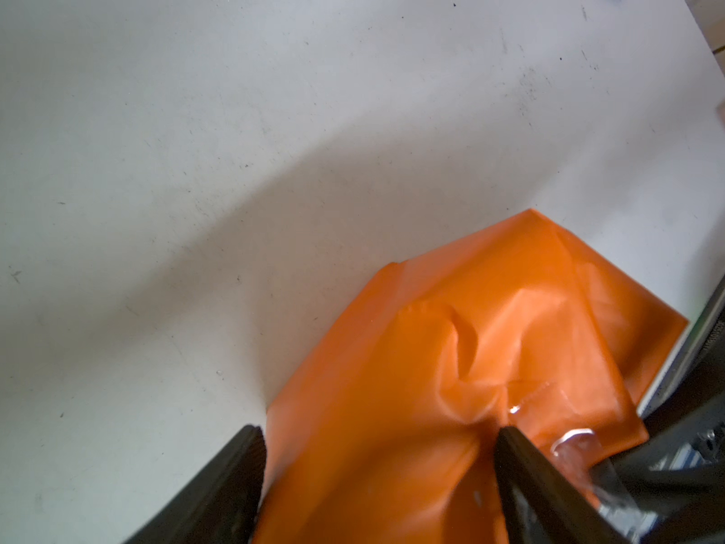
| depth reading for point [502, 64] | 0.26 metres |
| d(point [267, 308], point [93, 282]) | 0.09 metres |
| camera-to-point [554, 518] distance | 0.06 metres |
| point [600, 220] vs point [267, 308] depth delta | 0.08 metres |
| farther from camera (point [432, 129] vs point [684, 176]) | Point [684, 176] |
